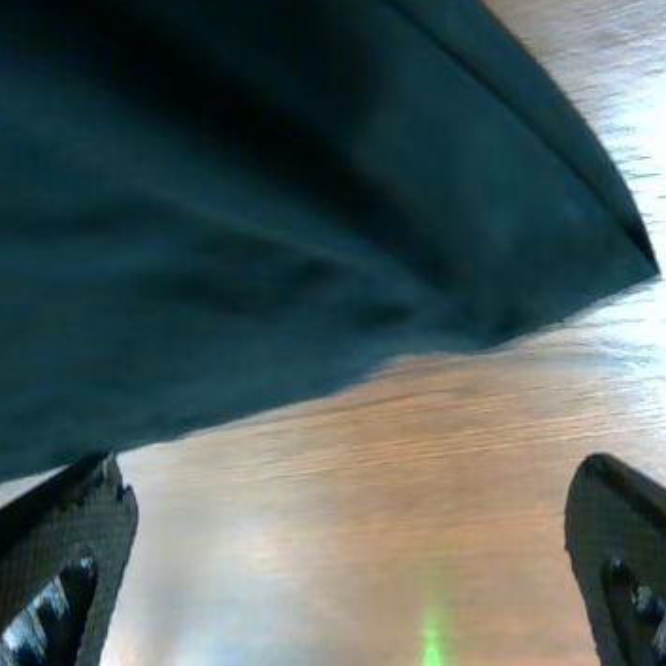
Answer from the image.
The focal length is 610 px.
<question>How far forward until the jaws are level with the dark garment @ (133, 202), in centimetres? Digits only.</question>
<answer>6.1</answer>
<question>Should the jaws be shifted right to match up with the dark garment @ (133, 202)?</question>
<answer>no</answer>
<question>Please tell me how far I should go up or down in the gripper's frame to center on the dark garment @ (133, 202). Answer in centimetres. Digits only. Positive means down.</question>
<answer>-4.0</answer>
